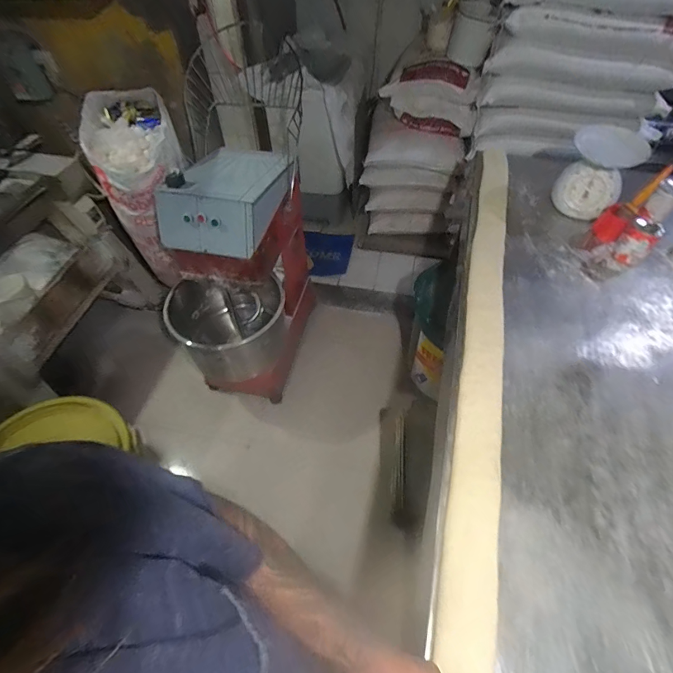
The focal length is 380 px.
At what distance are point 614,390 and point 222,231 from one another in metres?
1.091

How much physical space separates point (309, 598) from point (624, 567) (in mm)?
531

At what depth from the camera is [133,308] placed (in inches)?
77.70

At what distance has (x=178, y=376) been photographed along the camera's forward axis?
5.925ft

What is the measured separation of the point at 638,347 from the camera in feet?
2.991

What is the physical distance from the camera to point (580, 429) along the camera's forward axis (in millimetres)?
770

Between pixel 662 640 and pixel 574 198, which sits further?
pixel 574 198

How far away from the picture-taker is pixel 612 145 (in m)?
1.089

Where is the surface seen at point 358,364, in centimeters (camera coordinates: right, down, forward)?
(10.4, 13.0, 181.1)

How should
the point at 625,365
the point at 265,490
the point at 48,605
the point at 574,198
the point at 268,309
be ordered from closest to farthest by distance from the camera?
1. the point at 48,605
2. the point at 625,365
3. the point at 574,198
4. the point at 265,490
5. the point at 268,309

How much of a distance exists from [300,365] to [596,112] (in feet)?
5.287

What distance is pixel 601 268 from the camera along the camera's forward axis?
103.9 cm

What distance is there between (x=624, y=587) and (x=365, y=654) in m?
0.460

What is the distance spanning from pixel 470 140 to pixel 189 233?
1.334m

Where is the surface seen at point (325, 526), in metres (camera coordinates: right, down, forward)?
(-0.042, 0.692, 1.396)

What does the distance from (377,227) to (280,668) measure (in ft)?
6.807

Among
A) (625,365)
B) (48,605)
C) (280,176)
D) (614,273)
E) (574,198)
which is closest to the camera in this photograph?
(48,605)

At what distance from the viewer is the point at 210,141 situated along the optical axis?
1432 mm

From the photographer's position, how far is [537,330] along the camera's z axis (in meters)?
0.919

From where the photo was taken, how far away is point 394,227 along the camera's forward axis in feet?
7.098

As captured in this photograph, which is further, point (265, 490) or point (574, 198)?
point (265, 490)

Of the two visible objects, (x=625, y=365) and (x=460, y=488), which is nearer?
(x=460, y=488)

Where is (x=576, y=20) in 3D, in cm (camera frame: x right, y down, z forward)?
(86.2, -113.3, 137.9)
